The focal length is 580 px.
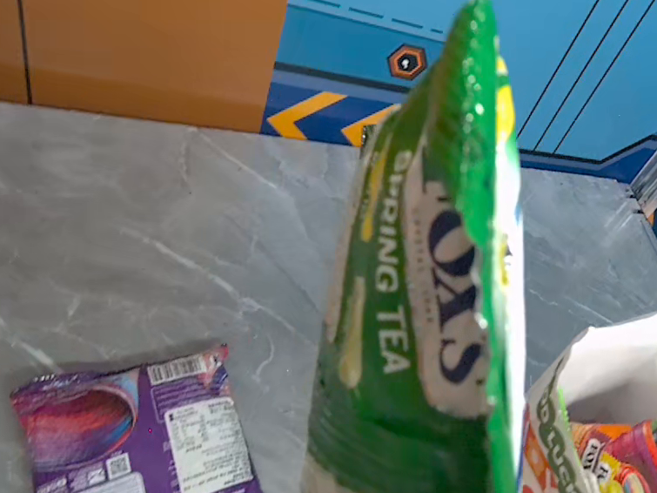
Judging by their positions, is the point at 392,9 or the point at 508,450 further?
the point at 392,9

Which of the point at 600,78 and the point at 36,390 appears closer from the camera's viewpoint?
the point at 36,390

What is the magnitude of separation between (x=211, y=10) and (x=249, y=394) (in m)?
0.328

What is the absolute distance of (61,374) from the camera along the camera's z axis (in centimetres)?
48.2

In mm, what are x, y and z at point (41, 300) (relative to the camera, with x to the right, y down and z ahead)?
(-204, 37, 535)

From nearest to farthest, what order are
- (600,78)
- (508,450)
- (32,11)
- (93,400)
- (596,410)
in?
1. (508,450)
2. (596,410)
3. (93,400)
4. (32,11)
5. (600,78)

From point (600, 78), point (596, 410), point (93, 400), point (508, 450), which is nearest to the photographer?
point (508, 450)

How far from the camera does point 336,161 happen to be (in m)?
0.695

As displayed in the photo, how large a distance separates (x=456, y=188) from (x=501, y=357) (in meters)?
0.023

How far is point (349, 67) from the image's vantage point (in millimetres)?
656

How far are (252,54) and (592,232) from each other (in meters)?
0.467

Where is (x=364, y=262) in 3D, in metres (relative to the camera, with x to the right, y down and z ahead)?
(0.006, 0.002, 0.097)

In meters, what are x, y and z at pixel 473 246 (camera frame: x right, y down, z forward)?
(0.020, 0.000, 0.080)

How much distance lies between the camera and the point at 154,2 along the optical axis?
0.588 metres

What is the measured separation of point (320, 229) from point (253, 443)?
0.215 m

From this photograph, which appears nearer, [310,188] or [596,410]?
[596,410]

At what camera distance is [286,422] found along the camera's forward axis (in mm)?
512

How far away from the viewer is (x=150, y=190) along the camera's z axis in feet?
2.014

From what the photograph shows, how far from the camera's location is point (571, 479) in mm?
247

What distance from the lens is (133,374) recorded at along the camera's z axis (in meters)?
0.480

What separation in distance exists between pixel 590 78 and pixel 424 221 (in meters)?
0.711

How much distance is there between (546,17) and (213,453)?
0.516 meters

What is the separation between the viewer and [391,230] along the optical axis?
0.301ft
